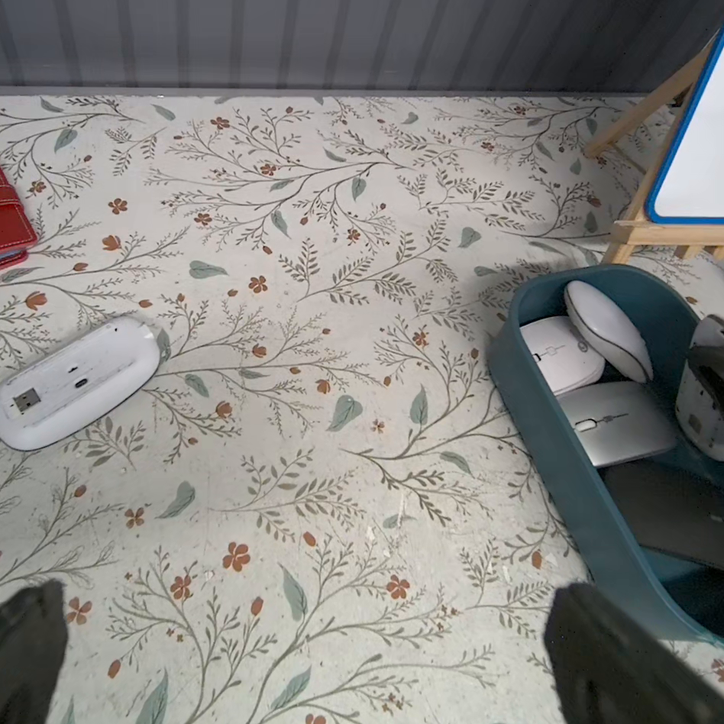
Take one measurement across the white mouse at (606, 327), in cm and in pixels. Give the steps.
Real span: about 10.0 cm
Edges: (565, 286), (653, 374)
Apparent span = sqrt((653 - 565)^2 + (374 - 286)^2) = 124 px
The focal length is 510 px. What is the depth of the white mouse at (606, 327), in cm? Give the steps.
Distance from the camera = focal length * real span / apparent span = 510 * 10.0 / 124 = 41.1 cm
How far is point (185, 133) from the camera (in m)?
0.51
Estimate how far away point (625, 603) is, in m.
0.32
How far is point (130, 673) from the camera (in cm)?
28.2
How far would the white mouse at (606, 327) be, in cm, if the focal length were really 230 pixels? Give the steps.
Distance from the camera = focal length * real span / apparent span = 230 * 10.0 / 124 = 18.5 cm
